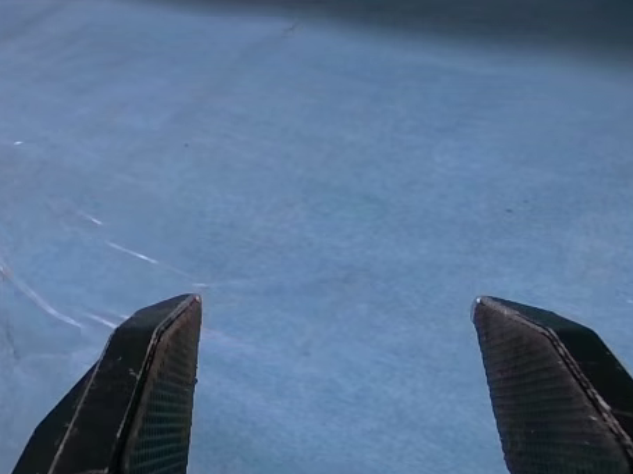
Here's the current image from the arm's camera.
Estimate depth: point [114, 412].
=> around 64 millimetres
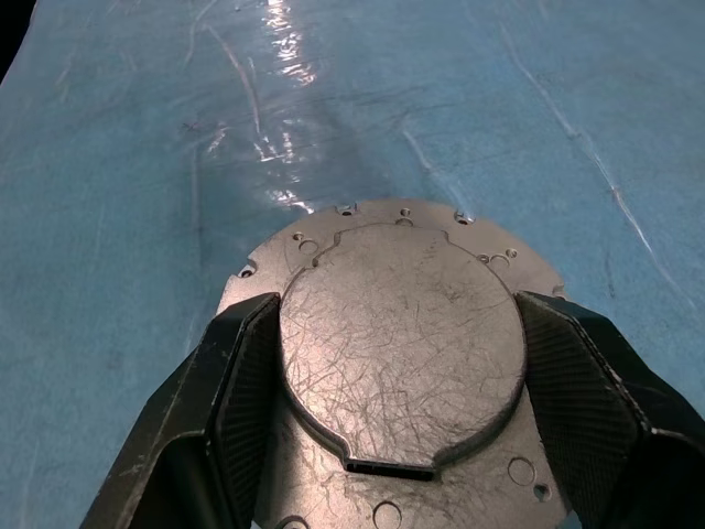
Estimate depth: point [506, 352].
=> around 89 millimetres
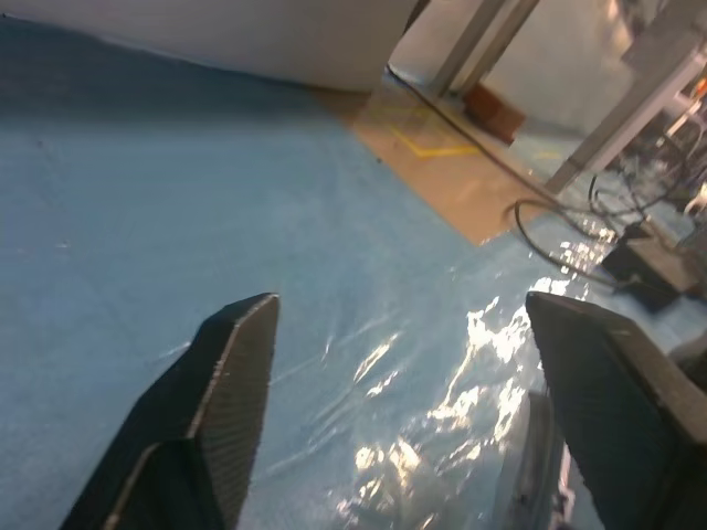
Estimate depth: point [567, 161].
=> around 779 millimetres
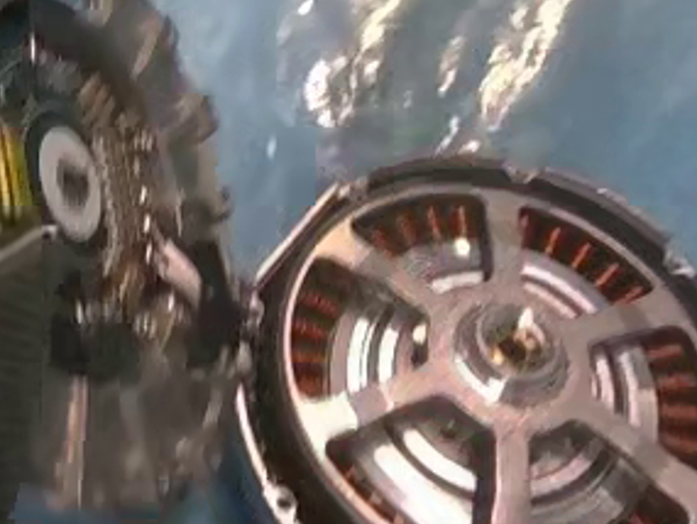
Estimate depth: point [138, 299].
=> around 144 millimetres
